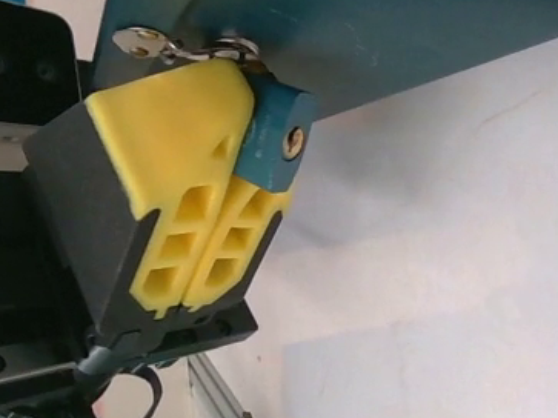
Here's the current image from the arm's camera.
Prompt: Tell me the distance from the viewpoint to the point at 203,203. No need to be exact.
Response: 15 cm.

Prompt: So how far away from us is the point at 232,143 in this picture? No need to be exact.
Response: 14 cm.

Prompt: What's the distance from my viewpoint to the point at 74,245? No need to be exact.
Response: 15 cm.

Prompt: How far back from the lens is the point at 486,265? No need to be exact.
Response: 19 cm.

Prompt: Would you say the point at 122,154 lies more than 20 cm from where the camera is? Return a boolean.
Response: False

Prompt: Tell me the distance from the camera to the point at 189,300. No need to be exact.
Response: 17 cm.

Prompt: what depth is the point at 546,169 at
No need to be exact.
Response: 17 cm.

